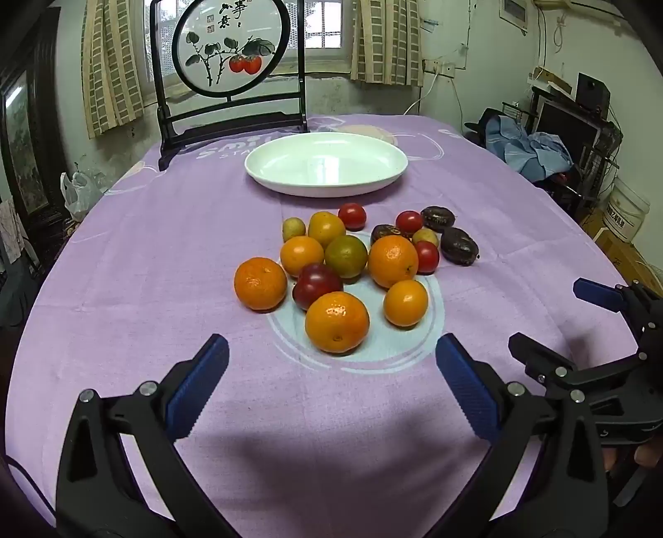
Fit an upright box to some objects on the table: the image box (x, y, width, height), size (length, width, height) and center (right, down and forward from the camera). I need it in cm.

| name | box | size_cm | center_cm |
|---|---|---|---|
| orange fruit | [305, 291, 65, 62] | [4.1, 3.0, 3.8] | [0.4, 4.1, 17.1] |
| orange fruit | [383, 280, 45, 47] | [3.2, 2.9, 2.8] | [5.6, 2.9, 19.0] |
| orange fruit | [234, 257, 53, 54] | [4.1, 3.3, 3.0] | [-5.6, 1.6, 20.0] |

